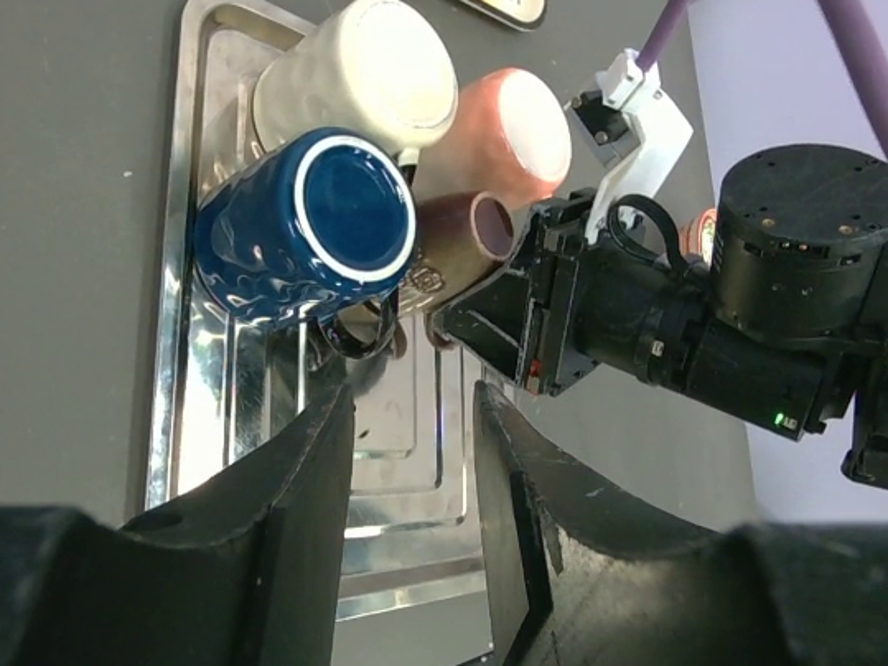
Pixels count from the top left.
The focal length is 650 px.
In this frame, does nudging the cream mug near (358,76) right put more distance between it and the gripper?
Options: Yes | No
No

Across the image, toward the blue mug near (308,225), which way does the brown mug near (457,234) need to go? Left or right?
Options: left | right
left

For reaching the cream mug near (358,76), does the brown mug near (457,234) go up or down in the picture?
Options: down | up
up

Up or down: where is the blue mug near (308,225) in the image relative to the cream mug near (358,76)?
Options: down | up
down

